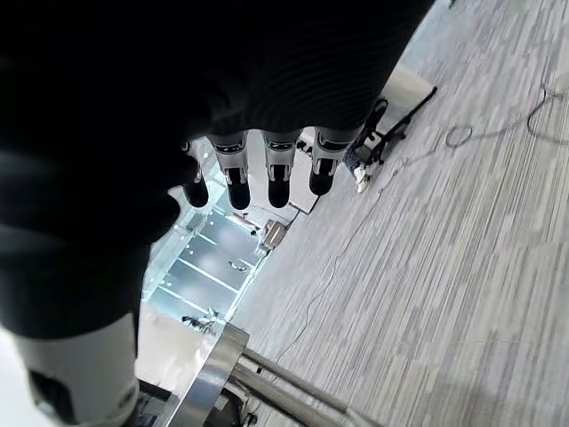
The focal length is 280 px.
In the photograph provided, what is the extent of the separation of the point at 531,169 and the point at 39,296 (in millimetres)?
1244

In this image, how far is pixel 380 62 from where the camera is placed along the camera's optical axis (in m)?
0.064

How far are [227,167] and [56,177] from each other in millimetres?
113

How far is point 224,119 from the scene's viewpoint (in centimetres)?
8.4

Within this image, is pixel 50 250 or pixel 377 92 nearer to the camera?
pixel 50 250

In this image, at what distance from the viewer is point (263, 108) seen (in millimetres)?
79

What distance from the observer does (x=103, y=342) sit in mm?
75

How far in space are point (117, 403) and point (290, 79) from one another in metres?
0.092

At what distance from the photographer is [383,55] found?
2.43 inches

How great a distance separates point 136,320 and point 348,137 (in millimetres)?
96

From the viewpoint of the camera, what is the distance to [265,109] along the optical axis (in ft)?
0.259

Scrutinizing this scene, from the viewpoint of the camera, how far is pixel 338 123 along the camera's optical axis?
0.090 meters

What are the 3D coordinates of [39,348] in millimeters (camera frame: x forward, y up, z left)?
(70, -30, 58)

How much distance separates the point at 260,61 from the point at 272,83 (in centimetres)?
1.1

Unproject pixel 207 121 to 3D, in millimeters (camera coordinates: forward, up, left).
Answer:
(61, 23, 14)

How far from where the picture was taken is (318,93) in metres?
0.073

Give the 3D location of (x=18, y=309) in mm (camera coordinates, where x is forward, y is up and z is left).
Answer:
(63, -18, 57)

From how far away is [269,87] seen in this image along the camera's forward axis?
70 millimetres

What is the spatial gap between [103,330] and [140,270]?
18mm
